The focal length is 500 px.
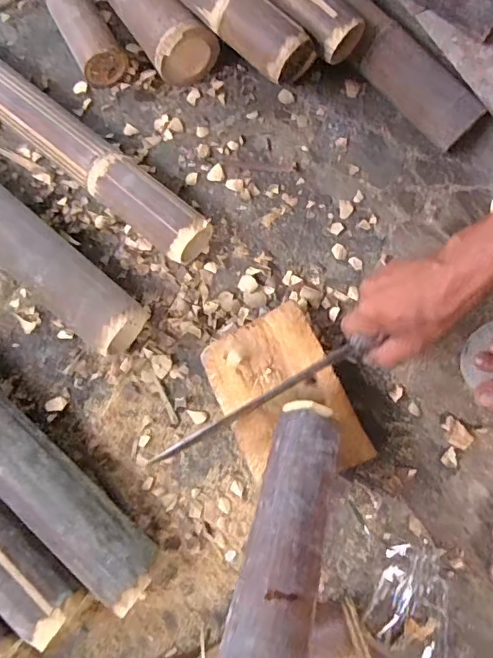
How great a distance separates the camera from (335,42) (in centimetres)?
49.6

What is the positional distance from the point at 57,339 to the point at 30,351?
1.21 inches

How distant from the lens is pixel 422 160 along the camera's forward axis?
0.581 meters

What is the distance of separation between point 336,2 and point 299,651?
0.569m

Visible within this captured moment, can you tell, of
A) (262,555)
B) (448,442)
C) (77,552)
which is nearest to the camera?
(262,555)

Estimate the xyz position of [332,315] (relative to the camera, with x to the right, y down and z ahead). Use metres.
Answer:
(0.096, -0.019, 0.552)

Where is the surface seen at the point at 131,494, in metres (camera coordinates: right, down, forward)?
(-0.111, 0.158, 0.532)

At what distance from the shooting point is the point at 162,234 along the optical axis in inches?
20.55

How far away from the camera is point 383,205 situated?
0.574 m

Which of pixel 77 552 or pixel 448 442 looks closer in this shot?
pixel 77 552

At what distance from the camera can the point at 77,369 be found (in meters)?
0.555

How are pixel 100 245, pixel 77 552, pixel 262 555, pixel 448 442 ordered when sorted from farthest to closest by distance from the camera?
pixel 100 245 → pixel 448 442 → pixel 77 552 → pixel 262 555

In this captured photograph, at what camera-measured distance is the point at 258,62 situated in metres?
0.512

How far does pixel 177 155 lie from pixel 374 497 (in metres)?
0.438

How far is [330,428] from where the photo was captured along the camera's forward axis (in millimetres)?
446

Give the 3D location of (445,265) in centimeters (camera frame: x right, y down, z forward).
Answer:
(16.9, -5.6, 41.3)

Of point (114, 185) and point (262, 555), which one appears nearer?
point (262, 555)

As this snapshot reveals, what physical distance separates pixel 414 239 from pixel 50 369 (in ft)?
1.395

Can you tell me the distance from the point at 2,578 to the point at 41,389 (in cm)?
16.8

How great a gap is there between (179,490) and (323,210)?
0.340 metres

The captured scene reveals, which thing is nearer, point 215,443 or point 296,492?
point 296,492

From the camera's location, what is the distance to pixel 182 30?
1.745ft

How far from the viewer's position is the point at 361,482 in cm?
52.3
